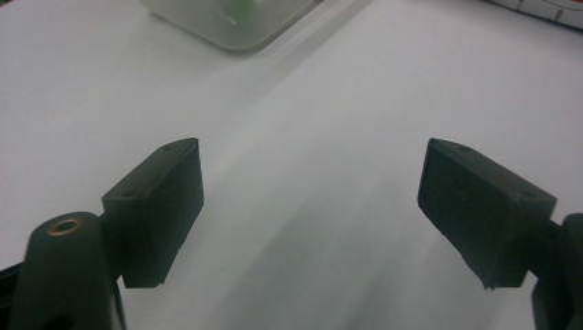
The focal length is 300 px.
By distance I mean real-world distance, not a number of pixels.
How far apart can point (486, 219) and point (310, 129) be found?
0.326 feet

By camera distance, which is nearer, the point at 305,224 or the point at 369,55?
the point at 305,224

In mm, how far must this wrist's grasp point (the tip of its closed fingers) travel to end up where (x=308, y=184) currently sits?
36

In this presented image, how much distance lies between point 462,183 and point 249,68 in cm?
15.3

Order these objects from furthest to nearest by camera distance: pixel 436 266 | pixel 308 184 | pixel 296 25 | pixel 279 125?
pixel 296 25
pixel 279 125
pixel 308 184
pixel 436 266

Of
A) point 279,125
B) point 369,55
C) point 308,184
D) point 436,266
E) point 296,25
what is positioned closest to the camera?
point 436,266

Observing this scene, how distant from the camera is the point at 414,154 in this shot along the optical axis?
0.143 meters

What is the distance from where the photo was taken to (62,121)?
0.618 ft

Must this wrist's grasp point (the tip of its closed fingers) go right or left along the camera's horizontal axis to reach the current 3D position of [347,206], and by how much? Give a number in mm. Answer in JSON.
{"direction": "right", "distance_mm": 20}

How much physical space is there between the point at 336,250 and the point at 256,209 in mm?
40

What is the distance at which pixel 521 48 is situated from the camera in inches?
6.86

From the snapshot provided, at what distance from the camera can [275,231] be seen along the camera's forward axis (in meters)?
0.130

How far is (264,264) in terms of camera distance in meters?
0.122

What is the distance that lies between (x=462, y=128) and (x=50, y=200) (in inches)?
8.46

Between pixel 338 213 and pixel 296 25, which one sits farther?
pixel 296 25

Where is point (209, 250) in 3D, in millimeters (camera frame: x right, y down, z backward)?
(-35, 37, -129)

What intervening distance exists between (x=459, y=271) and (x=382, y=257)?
28 mm

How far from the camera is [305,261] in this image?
12.1cm

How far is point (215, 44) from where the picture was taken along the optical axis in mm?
214

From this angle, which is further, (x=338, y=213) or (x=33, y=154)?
(x=33, y=154)

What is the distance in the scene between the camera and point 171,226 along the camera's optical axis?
82 millimetres

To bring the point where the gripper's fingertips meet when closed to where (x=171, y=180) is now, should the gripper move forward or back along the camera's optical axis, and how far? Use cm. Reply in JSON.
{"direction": "back", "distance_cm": 2.5}

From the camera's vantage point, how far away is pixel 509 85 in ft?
0.523

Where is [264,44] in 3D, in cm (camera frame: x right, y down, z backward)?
(-1.9, -8.3, -20.5)

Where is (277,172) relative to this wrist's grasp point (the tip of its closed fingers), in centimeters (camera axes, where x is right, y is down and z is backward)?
(-1.2, 0.8, -3.9)

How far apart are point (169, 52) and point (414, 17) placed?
174mm

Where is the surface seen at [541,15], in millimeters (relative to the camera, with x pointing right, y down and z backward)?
(157, -94, -186)
